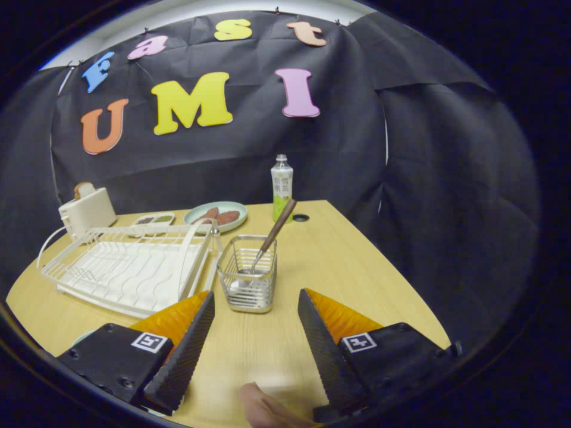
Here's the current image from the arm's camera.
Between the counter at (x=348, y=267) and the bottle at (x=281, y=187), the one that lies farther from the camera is the bottle.
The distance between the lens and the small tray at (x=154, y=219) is 56.2 cm.
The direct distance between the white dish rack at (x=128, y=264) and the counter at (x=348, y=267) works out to 47.2 cm.
